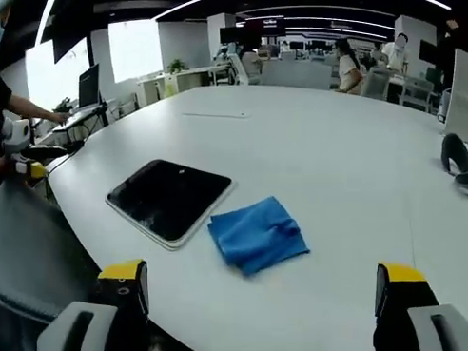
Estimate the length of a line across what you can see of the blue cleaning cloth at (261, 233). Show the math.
Real span ~ 9.7 cm
Endpoints: (219, 251), (294, 220)
Apparent span = sqrt((294 - 219)**2 + (251 - 220)**2) = 81 px
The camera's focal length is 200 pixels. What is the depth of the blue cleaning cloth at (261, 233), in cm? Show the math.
Distance from the camera = focal length * real span / apparent span = 200 * 9.7 / 81 = 24.0 cm
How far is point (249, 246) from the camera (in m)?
0.217
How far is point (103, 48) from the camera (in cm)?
311.6
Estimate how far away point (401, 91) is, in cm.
211.8
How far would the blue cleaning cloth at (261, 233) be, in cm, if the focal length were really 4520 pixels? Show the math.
Distance from the camera = focal length * real span / apparent span = 4520 * 9.7 / 81 = 541.3 cm
